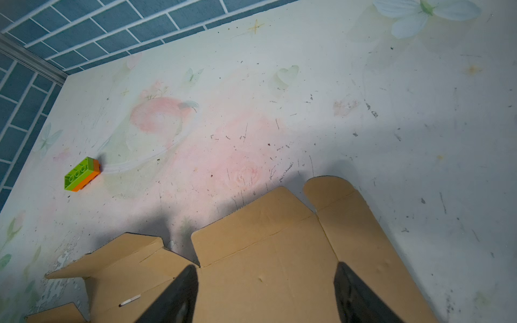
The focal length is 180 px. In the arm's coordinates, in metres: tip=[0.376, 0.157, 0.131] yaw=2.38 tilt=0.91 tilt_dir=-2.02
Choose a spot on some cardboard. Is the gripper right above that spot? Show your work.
Cardboard: at (270, 252)
Where the gripper would land: (300, 260)
Gap right in the picture ≈ -0.034 m
Gap up in the picture ≈ 0.006 m
Picture right, in the arm's axes = (cos(yaw), sin(yaw)) = (cos(2.38), sin(2.38)) = (-0.724, 0.690)
Picture up, in the arm's axes = (-sin(yaw), cos(yaw)) = (-0.690, -0.724)
Move = gap right · picture right + gap up · picture up = -0.034 · (-0.724, 0.690) + 0.006 · (-0.690, -0.724) = (0.020, -0.028) m
Target = tip + move = (0.376, 0.157) + (0.020, -0.028) = (0.396, 0.129) m
Distance to move = √(0.020² + (-0.028)²) = 0.034 m
Lined up (within 0.02 m)? 0.034 ≥ 0.02, so no
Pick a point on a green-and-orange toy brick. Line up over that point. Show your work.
Green-and-orange toy brick: at (85, 172)
Where the gripper would land: (300, 260)
Gap right in the picture ≈ -0.391 m
Gap up in the picture ≈ 0.138 m
Picture right, in the arm's axes = (cos(yaw), sin(yaw)) = (cos(2.38), sin(2.38)) = (-0.724, 0.690)
Picture up, in the arm's axes = (-sin(yaw), cos(yaw)) = (-0.690, -0.724)
Move = gap right · picture right + gap up · picture up = -0.391 · (-0.724, 0.690) + 0.138 · (-0.690, -0.724) = (0.188, -0.370) m
Target = tip + move = (0.376, 0.157) + (0.188, -0.370) = (0.564, -0.213) m
Distance to move = √(0.188² + (-0.370)²) = 0.415 m
Lined up before the move (within 0.02 m)? 0.415 ≥ 0.02, so no
